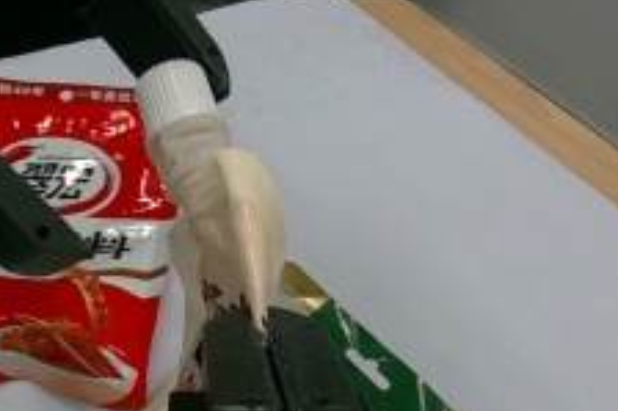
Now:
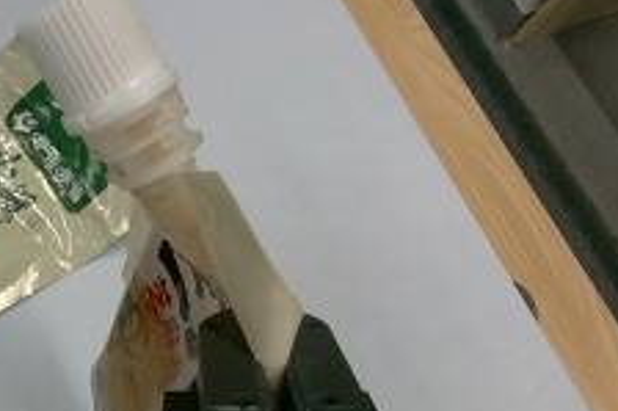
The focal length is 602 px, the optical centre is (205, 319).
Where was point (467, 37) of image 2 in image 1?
hidden
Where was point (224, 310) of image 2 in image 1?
moved
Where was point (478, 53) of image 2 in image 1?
hidden
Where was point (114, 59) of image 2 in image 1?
moved
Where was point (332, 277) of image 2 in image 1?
out of view
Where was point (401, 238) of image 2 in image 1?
out of view
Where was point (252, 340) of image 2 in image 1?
moved
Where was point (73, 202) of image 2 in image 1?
out of view
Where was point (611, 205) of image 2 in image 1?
out of view
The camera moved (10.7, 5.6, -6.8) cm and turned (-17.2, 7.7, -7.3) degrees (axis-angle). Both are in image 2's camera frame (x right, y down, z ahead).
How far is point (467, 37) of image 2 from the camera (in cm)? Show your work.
Match in image 1: hidden, so can't triangulate
Depth by eye ≈ 139.3 cm
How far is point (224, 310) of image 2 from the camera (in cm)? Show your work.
Match in image 1: it moved, so can't triangulate
Depth by eye ≈ 10.5 cm
